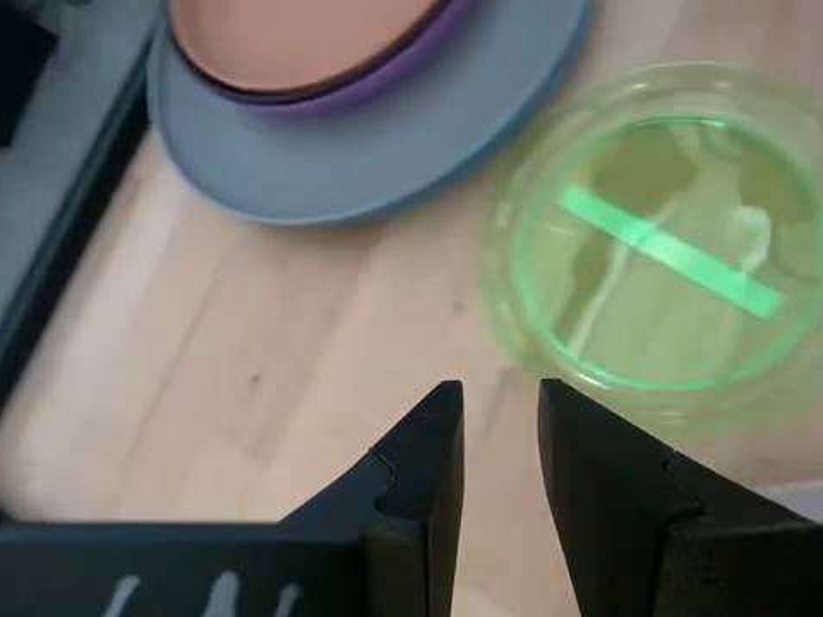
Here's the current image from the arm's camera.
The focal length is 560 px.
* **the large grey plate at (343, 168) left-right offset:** 6.4 centimeters to the left
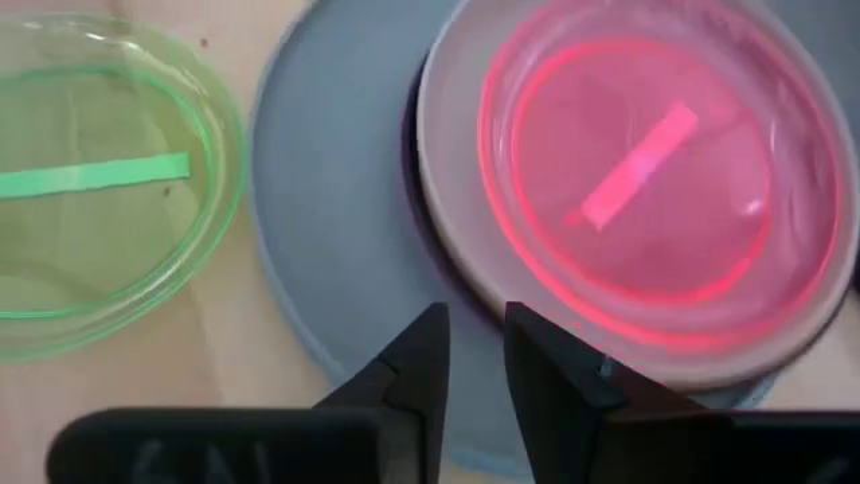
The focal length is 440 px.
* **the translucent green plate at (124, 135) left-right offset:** 15.0 centimeters to the left
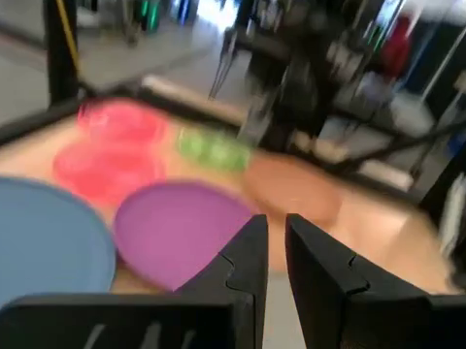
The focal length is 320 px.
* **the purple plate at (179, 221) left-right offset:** 10.1 centimeters to the left
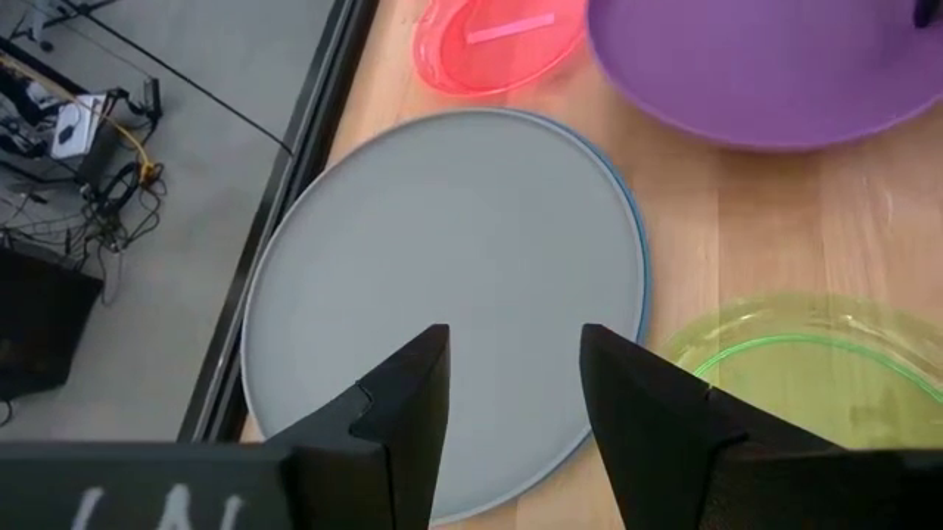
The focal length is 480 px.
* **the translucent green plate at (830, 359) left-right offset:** 15.0 centimeters to the right
